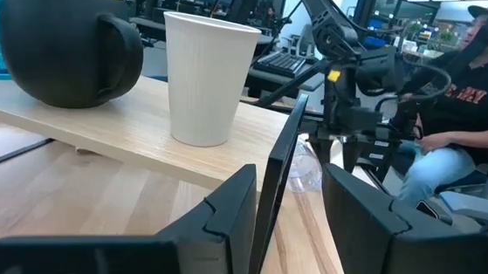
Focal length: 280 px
If the cup @ [211, 44] were turned to face away from the dark mug @ [72, 44], which way would it face in the image, right or left?
right
If the dark mug @ [72, 44] got shoved toward the cup @ [211, 44], would it move to the right from the camera's view?
yes
